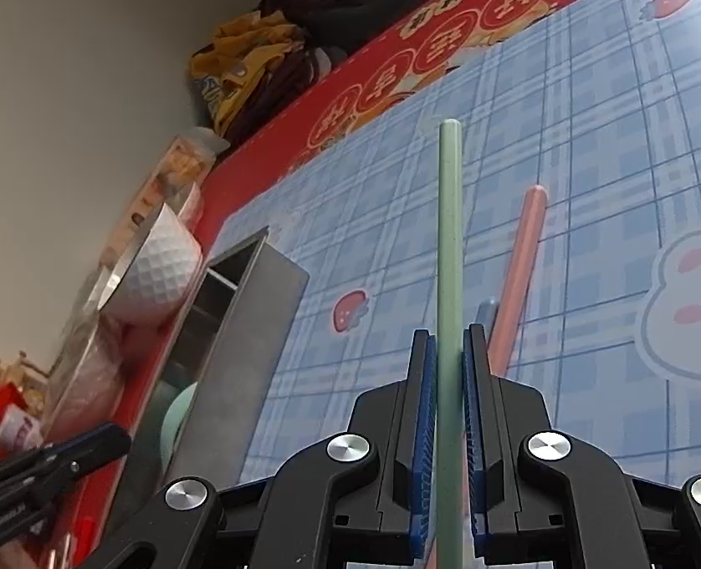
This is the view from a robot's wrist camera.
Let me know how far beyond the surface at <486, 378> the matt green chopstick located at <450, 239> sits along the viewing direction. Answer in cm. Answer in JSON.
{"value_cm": 3}
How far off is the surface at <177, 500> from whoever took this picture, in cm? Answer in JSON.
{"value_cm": 7}
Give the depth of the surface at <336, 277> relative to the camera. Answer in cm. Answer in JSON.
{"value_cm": 29}
